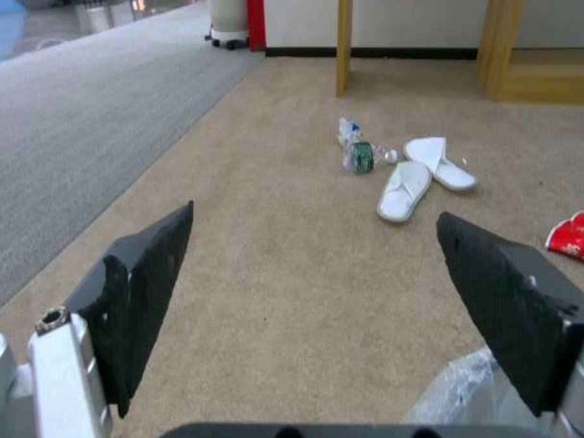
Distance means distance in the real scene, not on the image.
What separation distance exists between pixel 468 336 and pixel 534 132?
0.812 metres

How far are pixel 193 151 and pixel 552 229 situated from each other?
1030mm

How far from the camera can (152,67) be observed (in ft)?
6.628

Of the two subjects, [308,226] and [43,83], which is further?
[43,83]

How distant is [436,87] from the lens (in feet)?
4.594

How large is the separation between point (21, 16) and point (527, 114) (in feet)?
19.486

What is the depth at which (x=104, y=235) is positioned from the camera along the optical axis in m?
0.784

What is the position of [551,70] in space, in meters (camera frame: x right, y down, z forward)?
(1.012, -0.435, 1.200)

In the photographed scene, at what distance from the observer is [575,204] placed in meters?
0.746

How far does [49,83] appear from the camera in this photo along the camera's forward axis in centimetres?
188.7

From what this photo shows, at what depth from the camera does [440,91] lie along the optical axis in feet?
4.447

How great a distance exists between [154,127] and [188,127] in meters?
0.149

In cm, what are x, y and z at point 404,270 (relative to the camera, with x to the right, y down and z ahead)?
(23.0, 7.8, 63.3)

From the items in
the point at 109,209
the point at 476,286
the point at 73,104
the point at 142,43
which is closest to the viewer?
the point at 476,286

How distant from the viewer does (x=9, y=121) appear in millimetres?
1446

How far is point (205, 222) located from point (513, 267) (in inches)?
29.99

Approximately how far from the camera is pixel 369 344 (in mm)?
521

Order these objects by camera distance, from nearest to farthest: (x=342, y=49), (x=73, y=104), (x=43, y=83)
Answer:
(x=342, y=49) < (x=73, y=104) < (x=43, y=83)

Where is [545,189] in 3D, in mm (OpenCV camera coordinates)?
(659, -57, 796)

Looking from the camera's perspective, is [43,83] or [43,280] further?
[43,83]

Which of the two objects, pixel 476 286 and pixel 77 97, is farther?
pixel 77 97

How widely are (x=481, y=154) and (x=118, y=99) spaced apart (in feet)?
5.322

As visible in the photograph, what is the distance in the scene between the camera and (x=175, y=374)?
1.666ft
